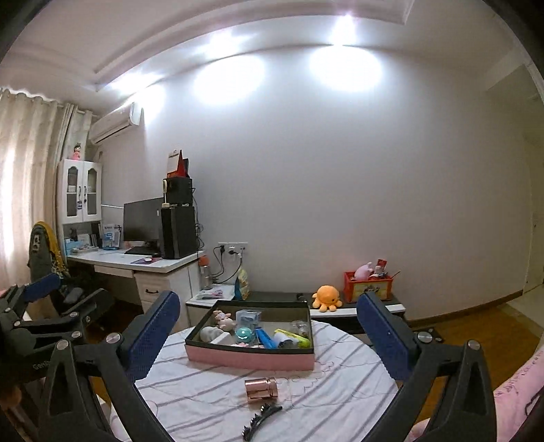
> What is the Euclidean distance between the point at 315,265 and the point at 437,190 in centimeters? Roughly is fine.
123 centimeters
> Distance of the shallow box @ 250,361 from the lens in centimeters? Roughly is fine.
36 centimeters
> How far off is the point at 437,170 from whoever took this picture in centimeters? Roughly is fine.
134 centimeters
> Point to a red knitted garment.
not in frame
